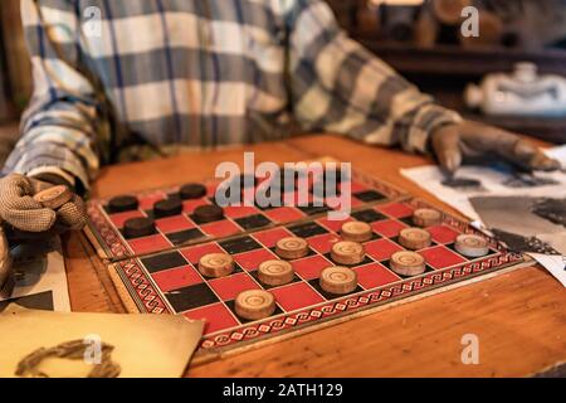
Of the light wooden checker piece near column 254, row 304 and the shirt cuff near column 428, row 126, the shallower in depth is the light wooden checker piece.
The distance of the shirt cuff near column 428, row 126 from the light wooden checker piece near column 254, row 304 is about 20 in.
